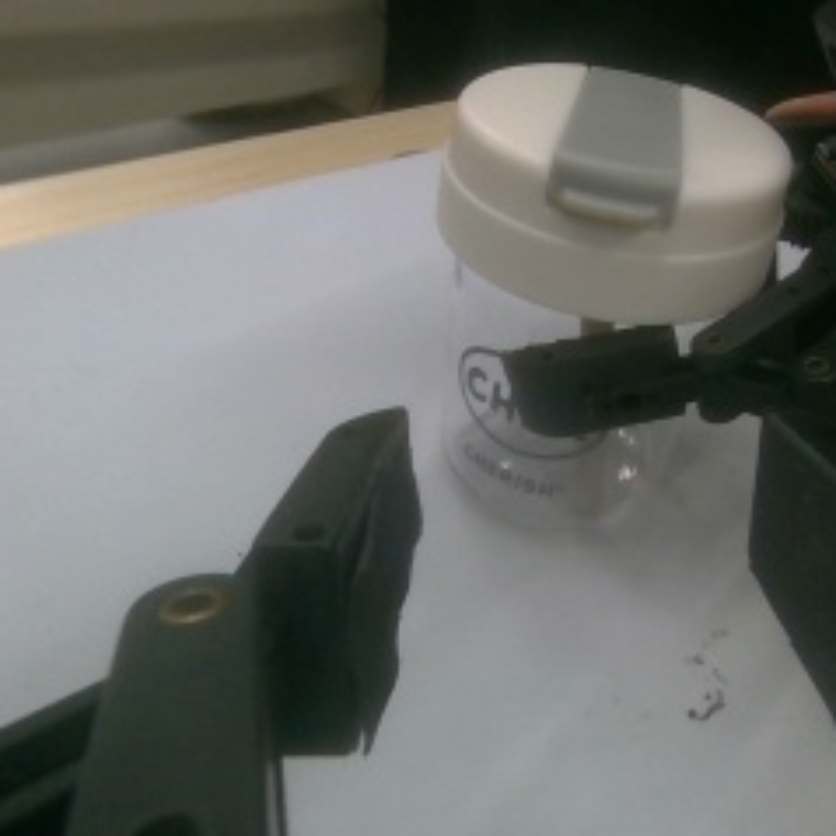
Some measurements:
The lid would end up on which side, right or left, if the picture were turned through 180°?
[A] left
[B] right
Answer: [A]
Swinging the camera to the right, is the lid lost from view later or earlier than the middle of the current shot?
[A] later
[B] earlier
Answer: [A]
